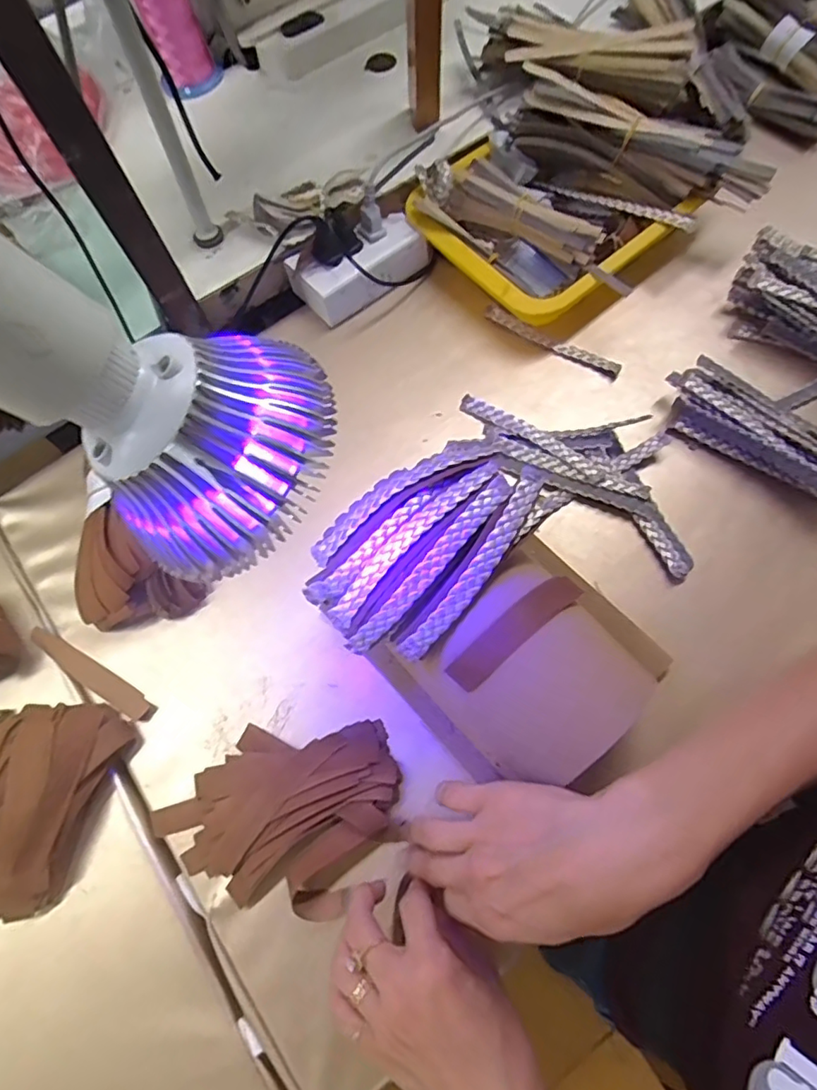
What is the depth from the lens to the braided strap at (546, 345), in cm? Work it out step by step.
Edge pixels: (486, 311), (619, 375)
Real size across the view: about 13.4 cm
Apparent size = sqrt((619 - 486)^2 + (375 - 311)^2) = 148 px
Focal length: about 560 px
Distance = focal length * real size / apparent size = 560 * 13.4 / 148 = 50.7 cm
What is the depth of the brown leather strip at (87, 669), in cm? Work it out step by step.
Edge pixels: (31, 634), (152, 717)
Real size across the view: about 11.4 cm
Apparent size = sqrt((152 - 31)^2 + (717 - 634)^2) = 147 px
Distance = focal length * real size / apparent size = 560 * 11.4 / 147 = 43.4 cm
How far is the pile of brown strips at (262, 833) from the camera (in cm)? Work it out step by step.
Edge pixels: (152, 827), (398, 827)
Real size across the view: about 16.9 cm
Apparent size = 398 - 152 = 246 px
Distance = focal length * real size / apparent size = 560 * 16.9 / 246 = 38.5 cm
